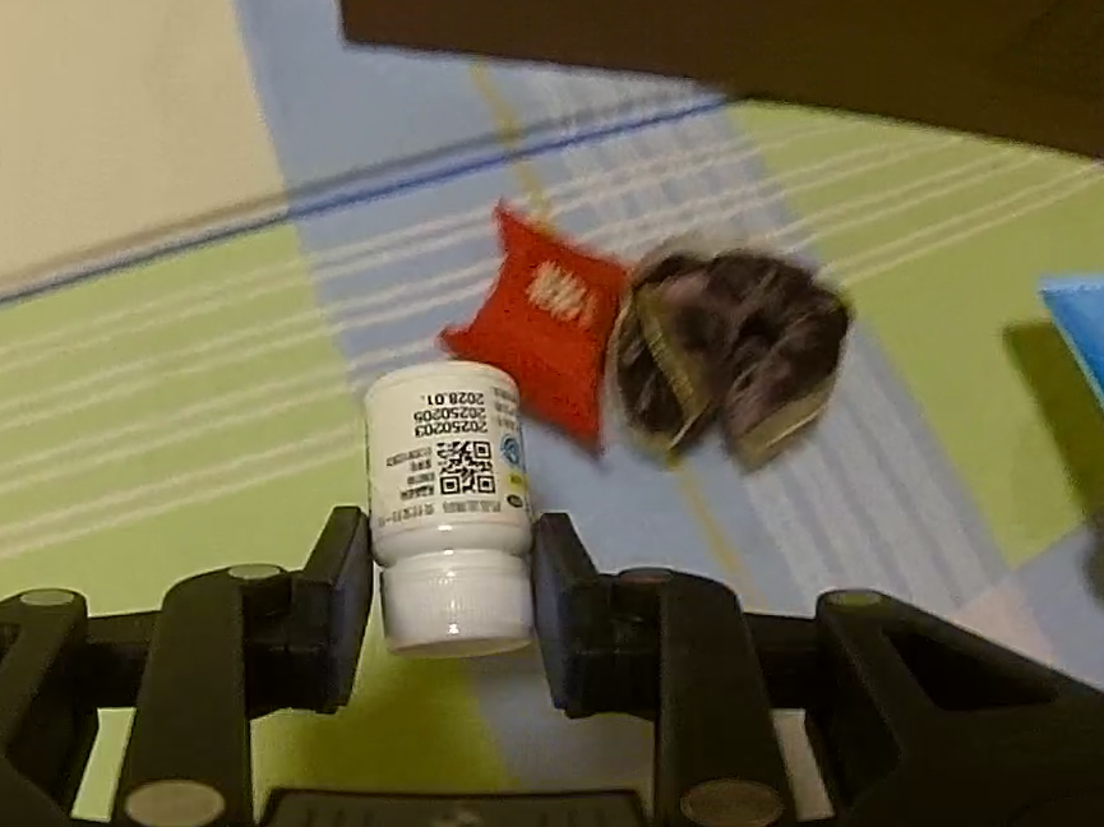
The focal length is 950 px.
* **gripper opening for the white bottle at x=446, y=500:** 25 millimeters
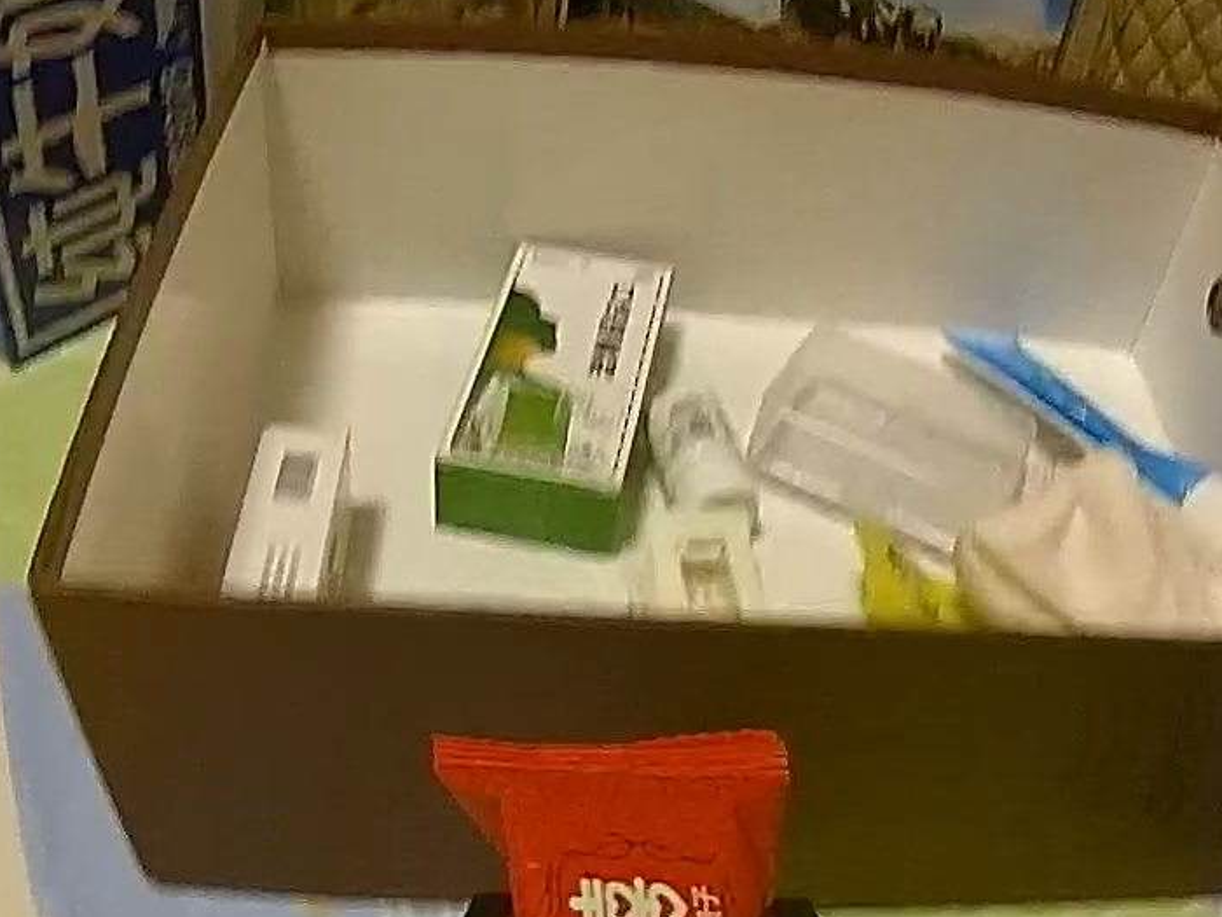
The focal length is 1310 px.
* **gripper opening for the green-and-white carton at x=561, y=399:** 55 millimeters
